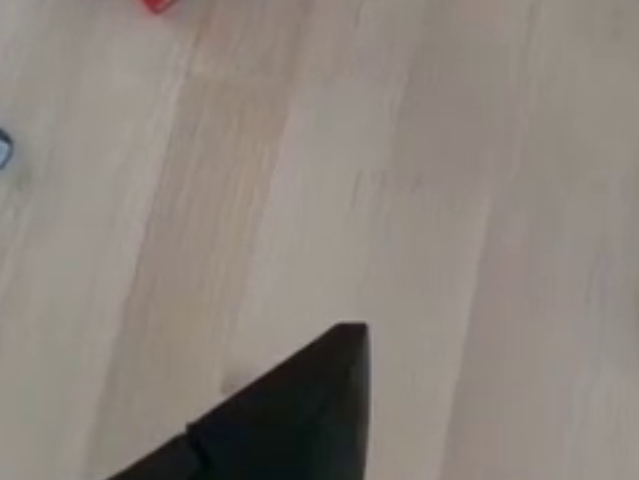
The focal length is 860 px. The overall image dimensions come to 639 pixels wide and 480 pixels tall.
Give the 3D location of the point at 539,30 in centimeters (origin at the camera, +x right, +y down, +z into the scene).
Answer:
(9.9, -9.4, 37.4)

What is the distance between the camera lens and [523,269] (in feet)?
1.18

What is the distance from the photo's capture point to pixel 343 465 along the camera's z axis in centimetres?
9.0

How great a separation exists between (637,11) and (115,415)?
0.28 m

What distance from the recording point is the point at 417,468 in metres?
0.35

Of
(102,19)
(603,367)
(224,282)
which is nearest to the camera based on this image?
(603,367)

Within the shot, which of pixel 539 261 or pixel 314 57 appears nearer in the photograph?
pixel 539 261

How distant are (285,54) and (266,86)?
17 mm

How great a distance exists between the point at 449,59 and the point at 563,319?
124mm

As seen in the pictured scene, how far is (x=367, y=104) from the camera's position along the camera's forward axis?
14.86 inches

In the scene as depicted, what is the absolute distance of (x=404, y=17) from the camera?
1.252 feet

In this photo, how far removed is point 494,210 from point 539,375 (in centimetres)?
7.2

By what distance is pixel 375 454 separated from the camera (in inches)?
13.95

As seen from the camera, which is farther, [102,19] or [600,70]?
[102,19]

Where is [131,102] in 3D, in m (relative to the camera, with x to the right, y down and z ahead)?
(-0.079, -0.060, 0.389)

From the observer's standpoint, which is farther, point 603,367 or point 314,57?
point 314,57

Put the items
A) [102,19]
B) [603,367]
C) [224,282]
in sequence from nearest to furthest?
1. [603,367]
2. [224,282]
3. [102,19]

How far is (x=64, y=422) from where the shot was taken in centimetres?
37.0

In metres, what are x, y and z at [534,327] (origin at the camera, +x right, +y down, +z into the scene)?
(0.091, 0.037, 0.354)

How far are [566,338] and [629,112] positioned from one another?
0.340 feet

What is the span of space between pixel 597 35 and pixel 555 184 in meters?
0.07

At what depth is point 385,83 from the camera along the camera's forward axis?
37.8 centimetres

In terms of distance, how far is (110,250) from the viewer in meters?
0.38
